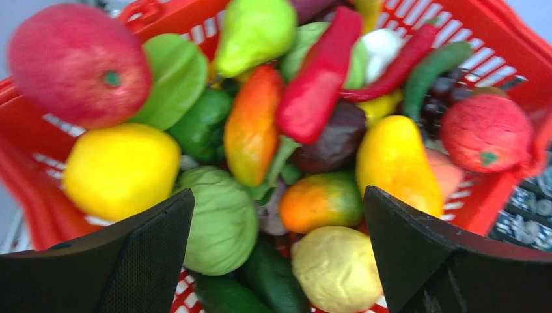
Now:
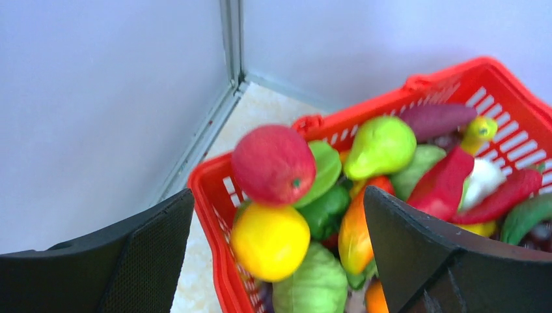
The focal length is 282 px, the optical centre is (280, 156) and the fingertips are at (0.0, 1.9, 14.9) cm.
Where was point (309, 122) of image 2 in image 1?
[141, 9]
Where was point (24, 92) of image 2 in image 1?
out of view
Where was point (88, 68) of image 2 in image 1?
out of view
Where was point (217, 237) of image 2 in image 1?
[26, 185]
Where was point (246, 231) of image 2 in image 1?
[74, 167]
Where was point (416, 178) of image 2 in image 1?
[302, 56]
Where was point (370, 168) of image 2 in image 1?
[244, 56]
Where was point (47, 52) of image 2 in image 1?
out of view
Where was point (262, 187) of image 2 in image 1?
[54, 95]
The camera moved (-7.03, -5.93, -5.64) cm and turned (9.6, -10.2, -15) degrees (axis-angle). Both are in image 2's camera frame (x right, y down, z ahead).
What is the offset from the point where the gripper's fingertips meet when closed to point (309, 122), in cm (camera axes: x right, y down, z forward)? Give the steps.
Same point in image 1: (141, 9)
Lens distortion: small
Without the rotation = (141, 9) rotated by (-9.6, 10.2, 15) degrees = (237, 50)
Disparity in x = 237 - 309 = -72 px
Pixels from centre = 237 - 280 = -43 px
Depth = (focal length * move right - pixels from centre * move ahead) / disparity = (282 * (-7.03) - (-43) * (-5.64)) / (-72) = (-1982.46 - 242.52) / (-72) = -2224.98 / (-72) = 30.9 cm
Right of the camera = (x - centre x) * depth / focal length = (309 - 280) * 30.9 / 282 = 3.2 cm
Down from the camera = (y - centre y) * depth / focal length = (122 - 156) * 30.9 / 282 = -3.7 cm
From the fingertips = (right, down, depth) - fingertips = (3.2, -3.7, 30.9) - (0.0, 1.9, 14.9) = (3.2, -5.6, 16.0) cm
Between the fingers? no
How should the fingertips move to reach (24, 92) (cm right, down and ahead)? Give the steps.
Same point in image 1: out of view, so can't triangulate
Depth by eye: about 22.3 cm
Right of the camera: about -20.5 cm
Down from the camera: about -5.1 cm
From the fingertips = (right, down, depth) - fingertips = (-20.5, -5.1, 22.3) - (0.0, 1.9, 14.9) = (-20.5, -7.0, 7.4) cm
Between the fingers? no
